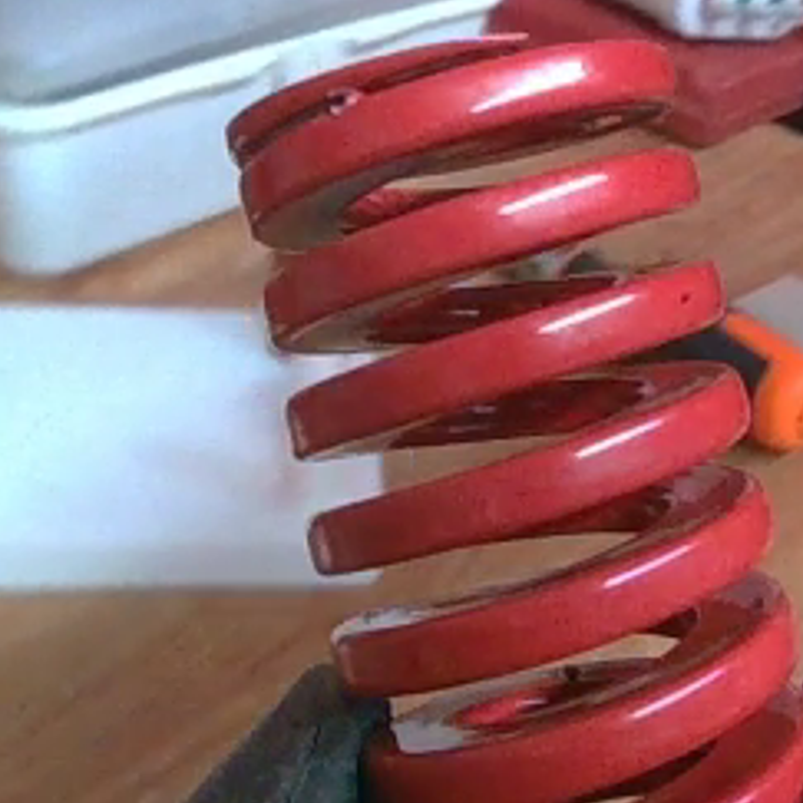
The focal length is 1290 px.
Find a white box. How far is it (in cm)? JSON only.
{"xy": [74, 180], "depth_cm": 45.9}
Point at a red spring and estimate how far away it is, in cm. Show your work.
Pixel: (688, 735)
Edges: (312, 544), (719, 455)
Apparent size = sqrt((719 - 312)**2 + (544 - 455)**2) = 417 px
Physical size ~ 2.7 cm
Depth = focal length * physical size / apparent size = 1290 * 2.7 / 417 = 8.4 cm
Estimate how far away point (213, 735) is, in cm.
31.6
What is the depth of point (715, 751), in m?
0.082
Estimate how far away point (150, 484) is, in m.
0.369
